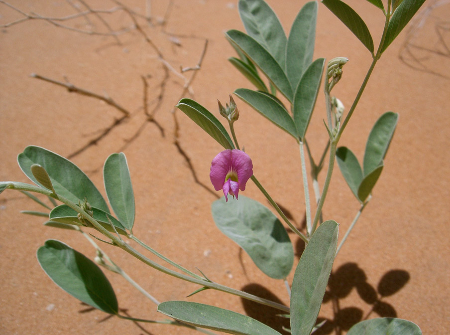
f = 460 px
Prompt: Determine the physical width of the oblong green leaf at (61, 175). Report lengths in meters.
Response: 0.011 meters

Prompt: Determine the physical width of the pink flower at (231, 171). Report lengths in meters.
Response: 0.014 meters

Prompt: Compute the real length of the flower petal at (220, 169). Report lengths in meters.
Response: 0.012 meters

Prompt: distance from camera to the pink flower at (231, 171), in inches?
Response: 5.2 inches

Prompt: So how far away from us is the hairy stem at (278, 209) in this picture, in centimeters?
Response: 13.7 centimeters

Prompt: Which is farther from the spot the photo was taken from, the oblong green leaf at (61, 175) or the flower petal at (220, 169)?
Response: the oblong green leaf

